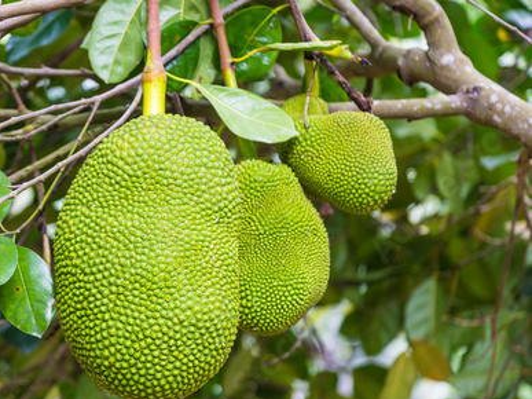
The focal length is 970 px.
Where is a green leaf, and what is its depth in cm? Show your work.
Location: (249, 114)
Edges: (193, 83), (294, 135)
Apparent size = sqrt((294 - 193)**2 + (135 - 83)**2) = 114 px
Physical size ~ 13.7 cm
Distance = focal length * physical size / apparent size = 970 * 13.7 / 114 = 116.6 cm
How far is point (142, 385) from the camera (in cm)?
102.4
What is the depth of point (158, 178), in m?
1.069
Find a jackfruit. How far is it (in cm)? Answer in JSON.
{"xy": [151, 260], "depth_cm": 102.4}
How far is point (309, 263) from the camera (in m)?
1.199
